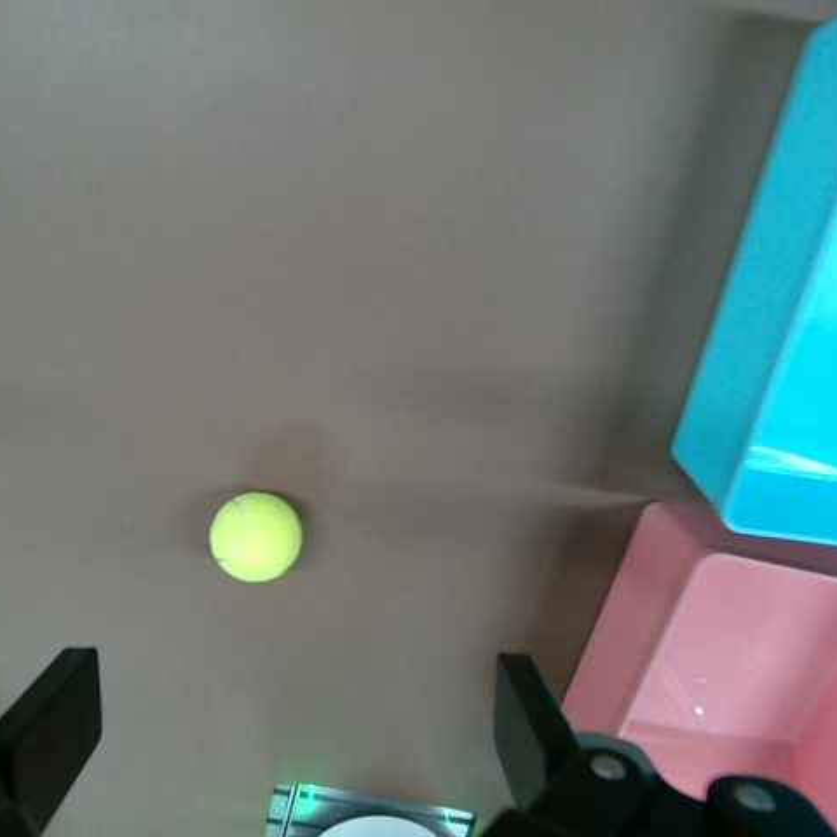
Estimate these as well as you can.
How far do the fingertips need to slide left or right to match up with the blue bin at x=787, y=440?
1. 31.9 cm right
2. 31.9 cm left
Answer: 1.
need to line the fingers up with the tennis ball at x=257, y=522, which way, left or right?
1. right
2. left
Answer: 2.
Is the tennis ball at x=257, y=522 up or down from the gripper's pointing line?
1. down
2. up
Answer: 1.
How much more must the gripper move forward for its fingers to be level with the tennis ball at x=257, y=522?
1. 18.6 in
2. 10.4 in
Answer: 2.
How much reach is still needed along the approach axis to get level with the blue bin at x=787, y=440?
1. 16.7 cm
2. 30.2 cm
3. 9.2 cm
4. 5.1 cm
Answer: 2.
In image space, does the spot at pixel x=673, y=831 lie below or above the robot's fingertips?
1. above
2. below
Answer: 2.
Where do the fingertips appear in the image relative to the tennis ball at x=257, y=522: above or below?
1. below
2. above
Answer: 1.
